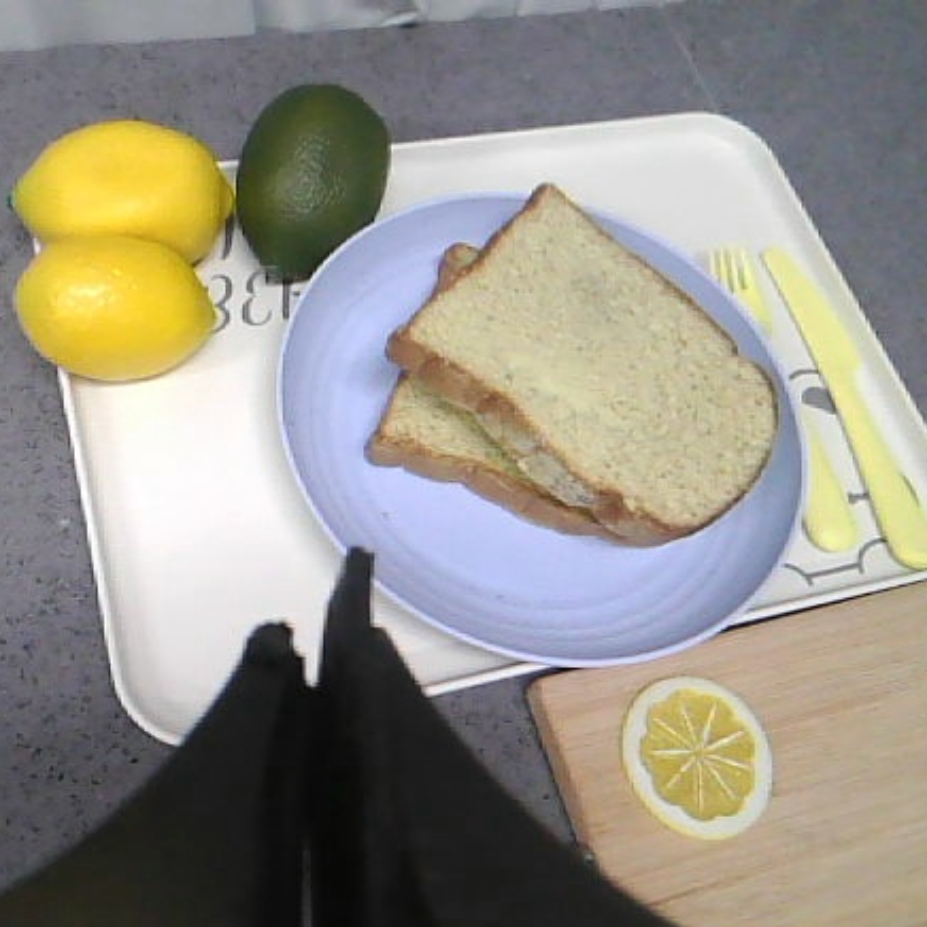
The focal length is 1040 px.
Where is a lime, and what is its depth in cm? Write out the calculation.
Pixel: (311, 173)
Edge pixels: (243, 231), (376, 112)
Apparent size = √((376 - 243)² + (231 - 112)²) = 178 px
Physical size ≈ 7.8 cm
Depth = focal length · physical size / apparent size = 1040 · 7.8 / 178 = 45.6 cm
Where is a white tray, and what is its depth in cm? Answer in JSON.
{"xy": [179, 530], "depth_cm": 41.8}
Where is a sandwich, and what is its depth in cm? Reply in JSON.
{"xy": [577, 390], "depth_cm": 40.3}
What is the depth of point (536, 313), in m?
0.413
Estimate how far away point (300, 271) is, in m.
0.460
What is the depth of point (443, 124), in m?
0.541
